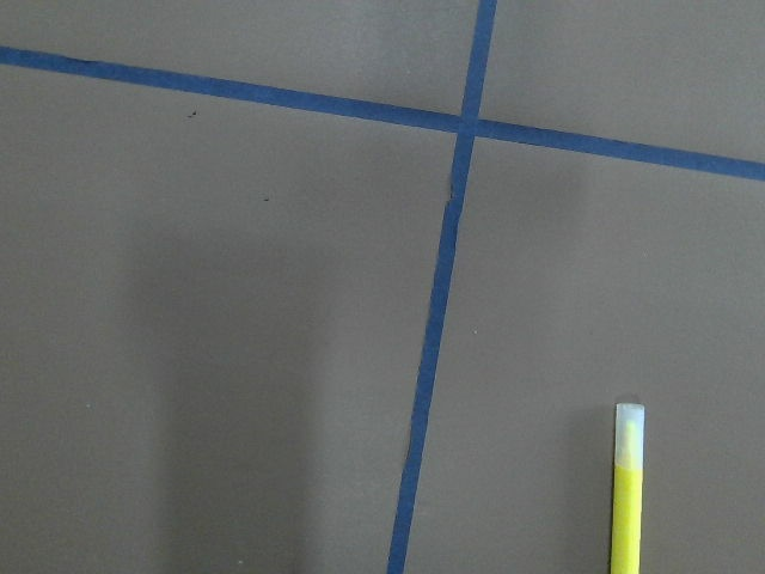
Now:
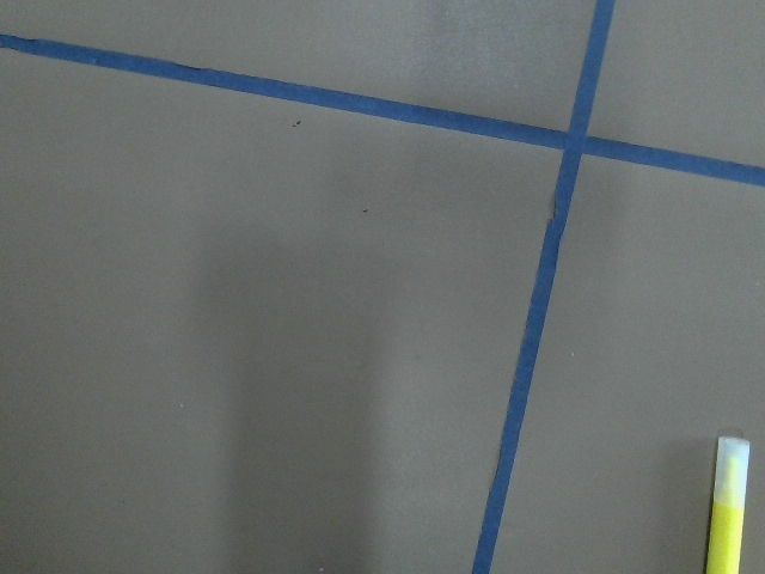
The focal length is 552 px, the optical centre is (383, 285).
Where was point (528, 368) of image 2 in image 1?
[434, 348]
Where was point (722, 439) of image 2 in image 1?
[620, 405]
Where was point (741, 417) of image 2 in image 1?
[637, 384]
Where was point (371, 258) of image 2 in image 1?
[274, 247]
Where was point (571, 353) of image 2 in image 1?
[474, 330]
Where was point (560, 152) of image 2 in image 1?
[453, 135]
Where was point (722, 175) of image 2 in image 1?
[607, 153]
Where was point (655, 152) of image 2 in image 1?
[544, 133]
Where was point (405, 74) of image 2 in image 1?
[300, 63]
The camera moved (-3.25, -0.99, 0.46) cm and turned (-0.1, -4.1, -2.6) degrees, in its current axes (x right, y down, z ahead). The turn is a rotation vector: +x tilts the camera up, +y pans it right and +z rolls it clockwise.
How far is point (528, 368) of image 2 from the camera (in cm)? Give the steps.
Match in image 1: (434, 348)
Lens distortion: small
Without the rotation = (434, 348) rotated by (0.1, 4.1, 2.6) degrees = (471, 351)
Shift in x = 471 - 528 = -57 px
Pixels from centre = 471 - 383 = 88 px
Depth = (focal length * move right - pixels from centre * move ahead) / shift = (552 * (-3.25) - 88 * 0.46) / (-57) = (-1794 - 40.48) / (-57) = -1834.48 / (-57) = 32.2 cm
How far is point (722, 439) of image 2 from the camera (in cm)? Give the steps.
Match in image 1: (620, 405)
Lens distortion: small
Without the rotation = (620, 405) rotated by (0.1, 4.1, 2.6) degrees = (662, 420)
Shift in x = 662 - 722 = -60 px
Pixels from centre = 662 - 383 = 279 px
Depth = (focal length * move right - pixels from centre * move ahead) / shift = (552 * (-3.25) - 279 * 0.46) / (-60) = (-1794 - 128.34) / (-60) = -1922.34 / (-60) = 32.0 cm
